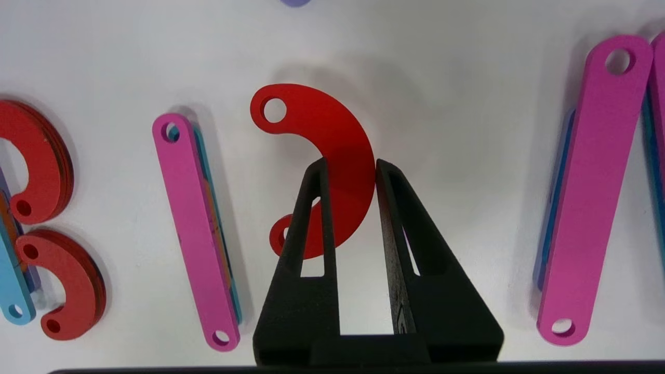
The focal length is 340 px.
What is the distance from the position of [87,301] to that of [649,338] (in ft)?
0.961

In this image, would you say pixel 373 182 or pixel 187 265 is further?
pixel 187 265

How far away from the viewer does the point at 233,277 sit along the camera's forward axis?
18.4 cm

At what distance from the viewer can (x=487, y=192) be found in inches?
5.92

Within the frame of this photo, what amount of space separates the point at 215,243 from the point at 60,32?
0.133m

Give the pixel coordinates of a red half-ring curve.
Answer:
(333, 135)

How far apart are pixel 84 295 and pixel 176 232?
0.080 m

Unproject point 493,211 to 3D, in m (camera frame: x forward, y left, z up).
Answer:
(0.152, -0.075, -0.012)

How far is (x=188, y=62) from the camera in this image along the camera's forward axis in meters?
0.160

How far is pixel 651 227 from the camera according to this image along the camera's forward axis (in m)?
0.142

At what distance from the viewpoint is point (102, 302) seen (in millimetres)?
201

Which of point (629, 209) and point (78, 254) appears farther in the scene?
point (78, 254)

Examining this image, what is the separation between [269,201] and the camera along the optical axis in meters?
0.169

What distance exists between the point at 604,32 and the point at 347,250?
0.140 metres

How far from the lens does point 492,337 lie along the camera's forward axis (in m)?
0.065

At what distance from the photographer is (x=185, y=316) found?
19.6 centimetres

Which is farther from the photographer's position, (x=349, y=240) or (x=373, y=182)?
(x=349, y=240)

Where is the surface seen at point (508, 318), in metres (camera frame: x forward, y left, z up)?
(0.162, -0.088, -0.065)
